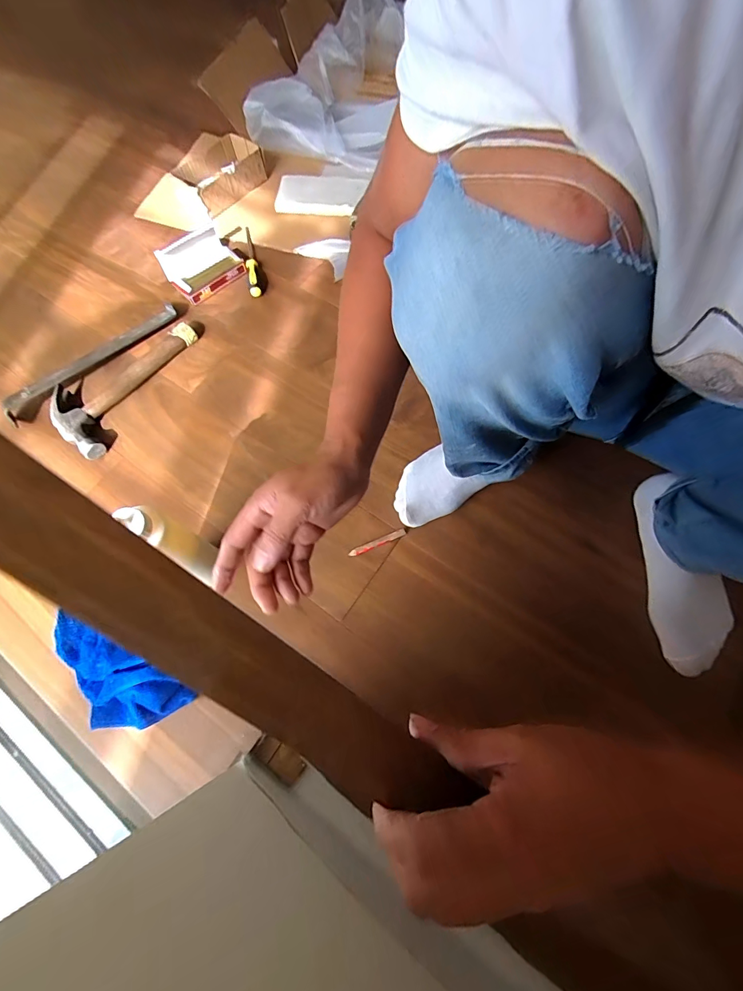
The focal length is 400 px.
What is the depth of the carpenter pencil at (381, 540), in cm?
59.3
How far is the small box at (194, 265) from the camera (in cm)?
78.8
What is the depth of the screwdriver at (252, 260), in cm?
81.9
